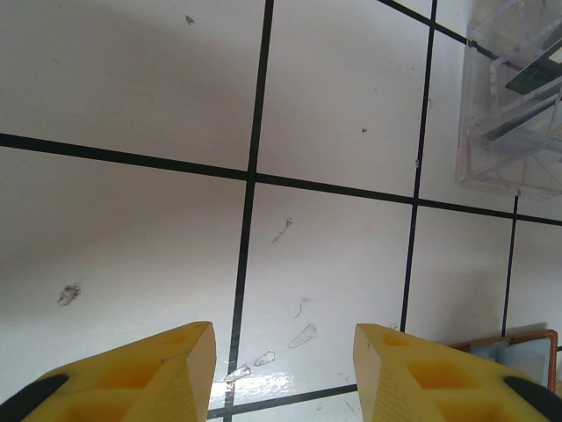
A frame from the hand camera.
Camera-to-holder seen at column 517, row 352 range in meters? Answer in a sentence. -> As far as I can tell, the holder seen at column 517, row 352 is 0.237 m from the camera.
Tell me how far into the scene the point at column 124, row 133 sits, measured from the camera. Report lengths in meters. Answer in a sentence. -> From where the picture was taken, the point at column 124, row 133 is about 0.124 m away.
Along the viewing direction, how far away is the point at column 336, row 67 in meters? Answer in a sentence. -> Looking through the camera, the point at column 336, row 67 is about 0.165 m away.
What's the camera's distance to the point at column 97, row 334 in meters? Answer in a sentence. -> The distance between the lens and the point at column 97, row 334 is 0.122 m.
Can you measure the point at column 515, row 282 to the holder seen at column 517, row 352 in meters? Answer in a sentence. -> The vector from the point at column 515, row 282 to the holder seen at column 517, row 352 has a length of 0.047 m.
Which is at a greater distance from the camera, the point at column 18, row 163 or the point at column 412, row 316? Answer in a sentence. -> Checking the point at column 18, row 163 against the point at column 412, row 316, the farther from the camera turns out to be the point at column 412, row 316.
